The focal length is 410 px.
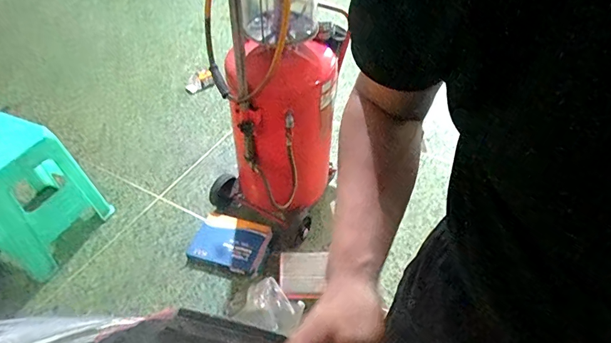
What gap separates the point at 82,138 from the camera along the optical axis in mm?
1808

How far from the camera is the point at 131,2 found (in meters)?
2.385

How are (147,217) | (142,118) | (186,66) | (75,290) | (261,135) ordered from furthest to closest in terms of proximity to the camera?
(186,66)
(142,118)
(147,217)
(75,290)
(261,135)

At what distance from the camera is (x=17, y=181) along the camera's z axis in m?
1.397

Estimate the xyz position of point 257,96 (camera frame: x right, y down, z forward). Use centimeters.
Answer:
(-14.2, -22.3, 121.2)

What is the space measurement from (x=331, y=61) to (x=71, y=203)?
1079mm

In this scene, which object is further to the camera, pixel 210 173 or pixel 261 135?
pixel 210 173

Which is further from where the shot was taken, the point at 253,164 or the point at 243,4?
the point at 253,164

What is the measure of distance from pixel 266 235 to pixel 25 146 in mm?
861

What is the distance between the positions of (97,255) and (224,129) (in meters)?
0.910

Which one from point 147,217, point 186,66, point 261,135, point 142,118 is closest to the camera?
point 261,135

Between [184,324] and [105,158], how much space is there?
4.698 ft

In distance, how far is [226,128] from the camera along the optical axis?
7.122 feet

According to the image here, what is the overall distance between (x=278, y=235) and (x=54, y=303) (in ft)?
2.602

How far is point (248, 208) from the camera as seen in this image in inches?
66.05

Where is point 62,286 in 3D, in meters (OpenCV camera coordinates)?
(-0.845, 0.402, 1.426)

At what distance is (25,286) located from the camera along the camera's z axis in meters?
1.378

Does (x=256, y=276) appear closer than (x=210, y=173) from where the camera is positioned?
Yes

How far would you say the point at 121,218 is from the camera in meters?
1.675

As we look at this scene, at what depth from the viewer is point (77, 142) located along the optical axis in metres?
1.770

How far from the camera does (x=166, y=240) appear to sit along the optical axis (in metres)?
1.610

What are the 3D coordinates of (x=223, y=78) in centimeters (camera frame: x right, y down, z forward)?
(-25.9, -29.3, 129.0)

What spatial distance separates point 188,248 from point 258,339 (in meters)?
0.958
